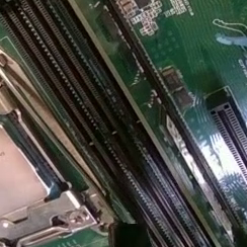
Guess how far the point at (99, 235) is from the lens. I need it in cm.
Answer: 18.1 centimetres
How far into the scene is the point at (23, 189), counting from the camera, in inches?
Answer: 6.4 inches
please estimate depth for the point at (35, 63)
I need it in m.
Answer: 0.139 metres
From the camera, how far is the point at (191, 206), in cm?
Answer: 16.5 centimetres
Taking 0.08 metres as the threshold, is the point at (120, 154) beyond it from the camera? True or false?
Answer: true
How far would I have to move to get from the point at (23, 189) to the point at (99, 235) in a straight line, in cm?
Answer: 4.2 centimetres
